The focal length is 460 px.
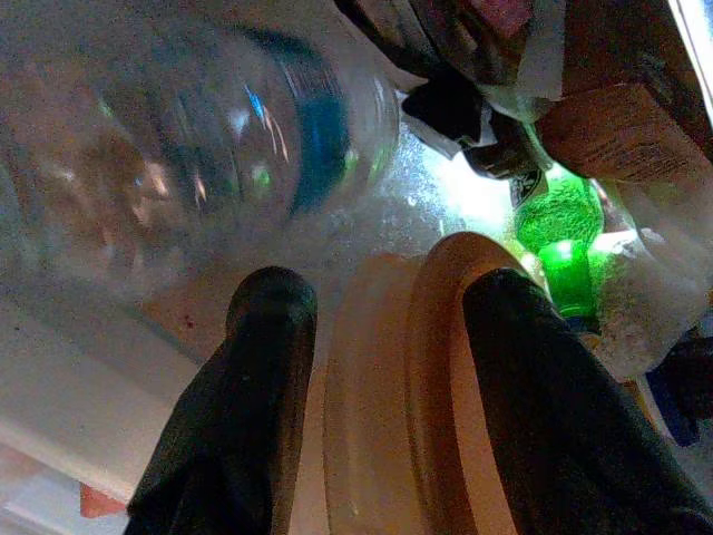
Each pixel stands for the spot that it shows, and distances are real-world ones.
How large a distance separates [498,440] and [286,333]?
4.3 cm

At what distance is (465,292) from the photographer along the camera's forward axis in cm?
10.5

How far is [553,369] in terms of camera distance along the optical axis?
0.065m

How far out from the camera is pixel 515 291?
90 millimetres

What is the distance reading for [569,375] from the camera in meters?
0.064

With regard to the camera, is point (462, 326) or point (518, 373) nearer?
point (518, 373)

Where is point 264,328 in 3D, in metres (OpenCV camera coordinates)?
(-0.017, 0.011, 0.077)

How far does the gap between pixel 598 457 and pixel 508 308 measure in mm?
33

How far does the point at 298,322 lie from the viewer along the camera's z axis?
0.286ft

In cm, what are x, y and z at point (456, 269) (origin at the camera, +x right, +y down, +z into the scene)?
(2.4, 0.1, 11.3)

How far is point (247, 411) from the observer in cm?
6.1

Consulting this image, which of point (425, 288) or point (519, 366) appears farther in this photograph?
point (425, 288)

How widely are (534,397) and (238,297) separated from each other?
5.7 cm

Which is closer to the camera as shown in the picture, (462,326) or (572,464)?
(572,464)

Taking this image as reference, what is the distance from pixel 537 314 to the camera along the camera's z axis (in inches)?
3.10

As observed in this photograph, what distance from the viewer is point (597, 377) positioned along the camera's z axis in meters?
0.065

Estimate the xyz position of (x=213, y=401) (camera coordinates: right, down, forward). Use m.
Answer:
(-0.020, 0.019, 0.062)

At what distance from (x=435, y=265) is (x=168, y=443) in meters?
0.070

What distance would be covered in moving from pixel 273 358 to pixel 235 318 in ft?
0.051

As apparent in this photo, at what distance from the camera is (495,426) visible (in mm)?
83
